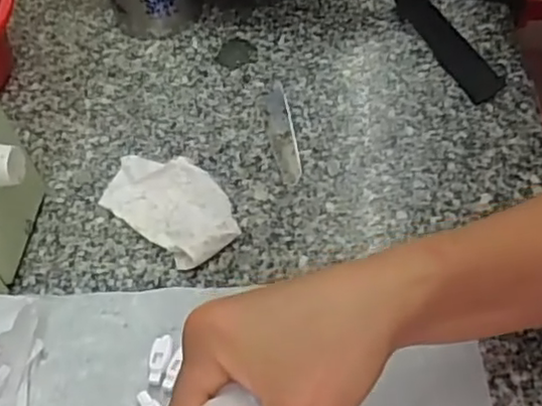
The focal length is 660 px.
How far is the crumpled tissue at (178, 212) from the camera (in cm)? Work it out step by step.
Edge pixels: (121, 158), (228, 245)
Real size ≈ 9.6 cm
Size in pixels = √((228 − 121)² + (245 − 158)²) = 138 px
Distance = focal length × real size ÷ size in pixels = 660 × 9.6 ÷ 138 = 45.9 cm
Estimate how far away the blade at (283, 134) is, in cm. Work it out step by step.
Edge pixels: (272, 86), (293, 184)
Real size ≈ 7.6 cm
Size in pixels = √((293 − 272)² + (184 − 86)²) = 100 px
Distance = focal length × real size ÷ size in pixels = 660 × 7.6 ÷ 100 = 50.2 cm
